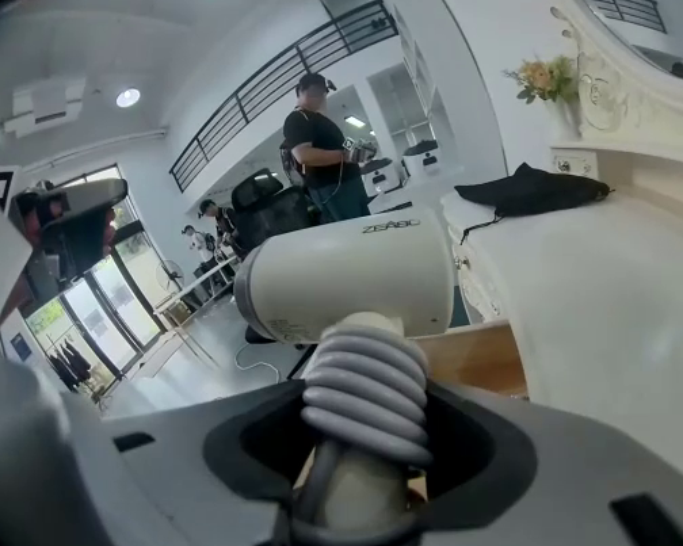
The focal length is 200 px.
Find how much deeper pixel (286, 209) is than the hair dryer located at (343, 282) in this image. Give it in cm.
112 cm
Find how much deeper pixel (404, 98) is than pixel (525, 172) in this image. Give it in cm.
292 cm
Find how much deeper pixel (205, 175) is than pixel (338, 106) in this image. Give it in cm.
95 cm
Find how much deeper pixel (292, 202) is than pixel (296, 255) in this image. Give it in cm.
109 cm
